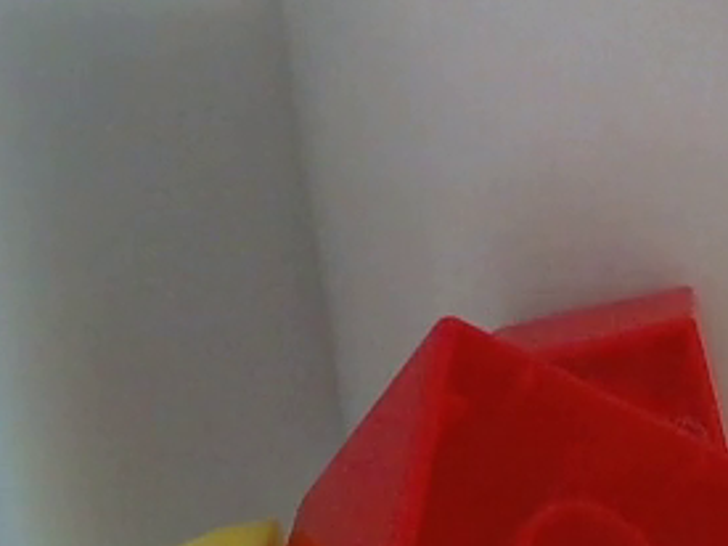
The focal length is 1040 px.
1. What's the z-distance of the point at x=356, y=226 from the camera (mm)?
167 mm.
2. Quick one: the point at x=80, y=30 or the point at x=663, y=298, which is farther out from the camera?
The point at x=663, y=298.
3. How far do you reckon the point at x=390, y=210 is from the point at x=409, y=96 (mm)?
18 mm.
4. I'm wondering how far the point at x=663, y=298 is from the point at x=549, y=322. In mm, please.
18 mm.
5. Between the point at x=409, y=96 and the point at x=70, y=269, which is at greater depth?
The point at x=409, y=96.
